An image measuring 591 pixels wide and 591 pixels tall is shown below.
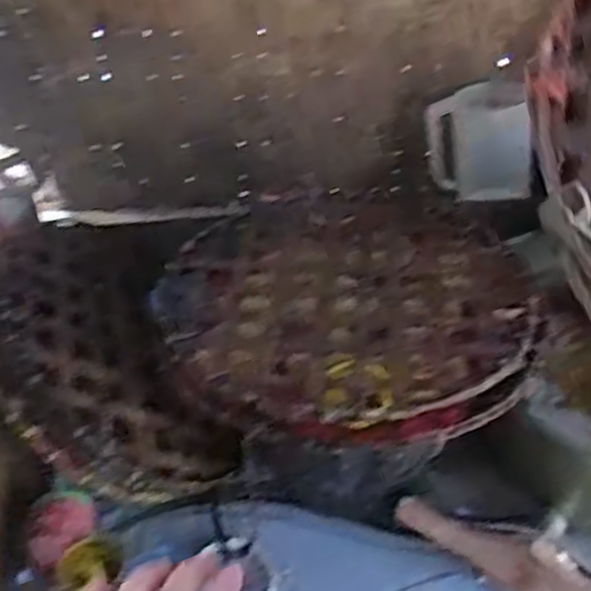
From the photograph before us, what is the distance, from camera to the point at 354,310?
768 millimetres

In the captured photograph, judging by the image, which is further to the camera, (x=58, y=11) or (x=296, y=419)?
(x=58, y=11)

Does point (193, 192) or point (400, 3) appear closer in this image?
point (400, 3)

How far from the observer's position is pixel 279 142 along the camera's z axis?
3.800 feet

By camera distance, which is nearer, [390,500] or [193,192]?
[390,500]

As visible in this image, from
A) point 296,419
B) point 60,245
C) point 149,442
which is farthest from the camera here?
point 60,245

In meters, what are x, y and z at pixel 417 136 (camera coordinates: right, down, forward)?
(0.178, -0.232, 1.138)

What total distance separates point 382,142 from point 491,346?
50.4 centimetres

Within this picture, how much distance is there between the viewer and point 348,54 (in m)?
1.09

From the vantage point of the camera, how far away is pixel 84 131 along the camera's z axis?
1.15 m

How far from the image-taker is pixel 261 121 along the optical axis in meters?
1.15

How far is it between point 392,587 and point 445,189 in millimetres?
578

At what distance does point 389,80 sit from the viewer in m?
1.10

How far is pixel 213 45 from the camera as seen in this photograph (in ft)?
3.57

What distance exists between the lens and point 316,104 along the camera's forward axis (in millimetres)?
1125

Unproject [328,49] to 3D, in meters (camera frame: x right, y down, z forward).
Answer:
(0.046, -0.343, 1.084)

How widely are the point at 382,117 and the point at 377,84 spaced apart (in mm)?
49

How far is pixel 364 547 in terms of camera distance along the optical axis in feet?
2.72

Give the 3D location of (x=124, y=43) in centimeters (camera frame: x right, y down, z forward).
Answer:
(-23.8, -35.1, 108.2)

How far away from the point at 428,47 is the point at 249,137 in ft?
0.94

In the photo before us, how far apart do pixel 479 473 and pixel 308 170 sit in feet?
1.64

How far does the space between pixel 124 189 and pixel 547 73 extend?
91.5 cm

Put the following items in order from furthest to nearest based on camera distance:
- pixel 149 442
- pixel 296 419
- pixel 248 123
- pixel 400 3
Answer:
pixel 248 123 → pixel 400 3 → pixel 149 442 → pixel 296 419
